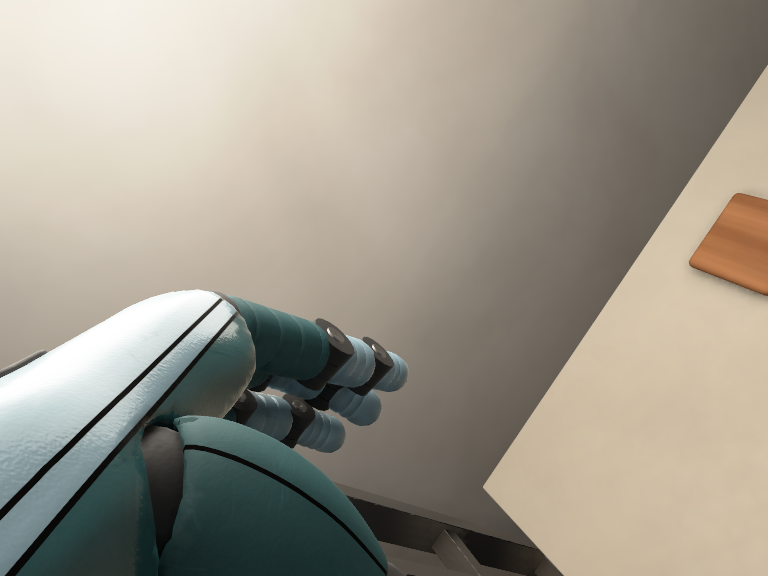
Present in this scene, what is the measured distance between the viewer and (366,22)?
2.502 ft

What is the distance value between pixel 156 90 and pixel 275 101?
13.8 centimetres

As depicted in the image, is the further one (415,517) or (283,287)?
(415,517)

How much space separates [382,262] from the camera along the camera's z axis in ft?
2.964

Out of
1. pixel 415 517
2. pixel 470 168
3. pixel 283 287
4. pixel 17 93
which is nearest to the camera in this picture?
pixel 17 93

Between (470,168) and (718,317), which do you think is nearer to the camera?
(718,317)

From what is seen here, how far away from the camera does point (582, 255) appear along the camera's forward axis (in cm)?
109.0

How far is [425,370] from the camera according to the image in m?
1.020

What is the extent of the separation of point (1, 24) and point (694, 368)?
2.613 feet

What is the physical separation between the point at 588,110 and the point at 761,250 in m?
0.414

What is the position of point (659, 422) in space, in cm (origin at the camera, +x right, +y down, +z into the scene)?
(30.1, 14.7, 66.7)

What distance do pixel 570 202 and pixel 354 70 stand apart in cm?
45.3

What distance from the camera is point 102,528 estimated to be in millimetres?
62

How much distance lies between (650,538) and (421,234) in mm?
496

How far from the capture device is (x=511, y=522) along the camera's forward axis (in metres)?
1.287

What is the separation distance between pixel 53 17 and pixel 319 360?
64.0 centimetres

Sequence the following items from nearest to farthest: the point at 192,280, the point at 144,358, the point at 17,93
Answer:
the point at 144,358 < the point at 17,93 < the point at 192,280

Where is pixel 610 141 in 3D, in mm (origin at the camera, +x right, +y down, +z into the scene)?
(379, -245, 1020)

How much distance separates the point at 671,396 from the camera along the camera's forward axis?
2.194 ft

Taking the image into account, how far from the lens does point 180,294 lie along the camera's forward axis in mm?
113

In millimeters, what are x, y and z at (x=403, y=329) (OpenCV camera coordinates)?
(31, 66, 967)

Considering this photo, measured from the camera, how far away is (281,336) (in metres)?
0.134

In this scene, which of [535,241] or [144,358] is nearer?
[144,358]
